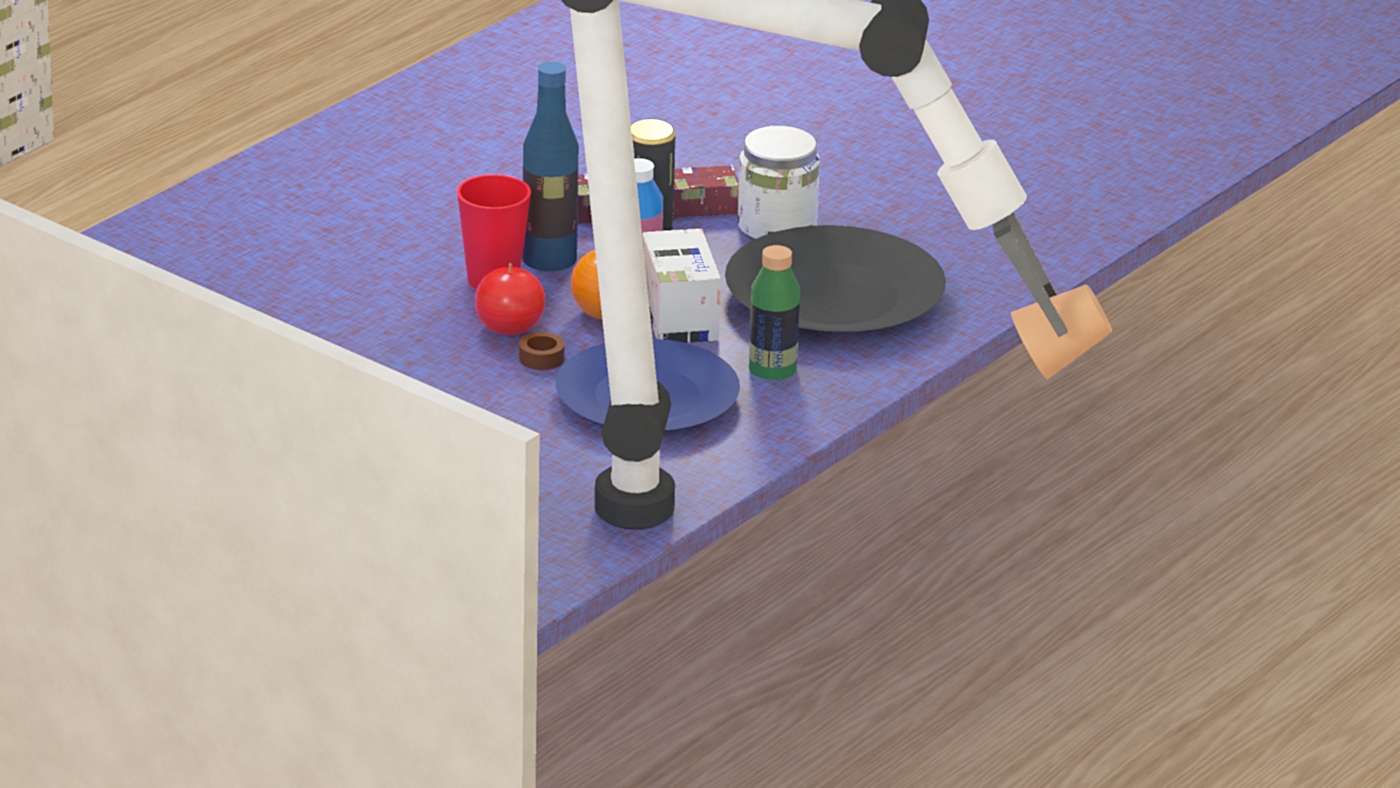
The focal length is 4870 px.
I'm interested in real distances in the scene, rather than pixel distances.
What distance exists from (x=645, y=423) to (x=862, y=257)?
0.615 meters

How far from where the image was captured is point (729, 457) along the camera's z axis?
4944 mm

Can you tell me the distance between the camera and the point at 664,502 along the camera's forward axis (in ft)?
15.793

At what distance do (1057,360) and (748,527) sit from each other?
136.7 cm

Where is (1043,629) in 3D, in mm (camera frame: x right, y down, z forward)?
(409, 281, 5806)

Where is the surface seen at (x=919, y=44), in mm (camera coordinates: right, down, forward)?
(206, -328, 4568)

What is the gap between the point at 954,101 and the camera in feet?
15.126

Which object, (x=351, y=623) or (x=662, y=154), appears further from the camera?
(x=662, y=154)

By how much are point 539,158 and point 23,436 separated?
0.637 metres

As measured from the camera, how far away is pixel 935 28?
5.821 meters

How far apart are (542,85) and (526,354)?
0.303 metres

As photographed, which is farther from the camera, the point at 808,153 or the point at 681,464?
the point at 808,153

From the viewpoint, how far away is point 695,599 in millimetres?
5843

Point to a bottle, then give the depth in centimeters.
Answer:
(774,317), 504.5 centimeters

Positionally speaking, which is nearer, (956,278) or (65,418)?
(65,418)

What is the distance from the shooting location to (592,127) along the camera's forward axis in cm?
461.9

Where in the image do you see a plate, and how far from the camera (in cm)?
[846,276], 527.3 cm

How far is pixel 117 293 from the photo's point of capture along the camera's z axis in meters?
4.805

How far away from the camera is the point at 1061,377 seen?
20.767ft
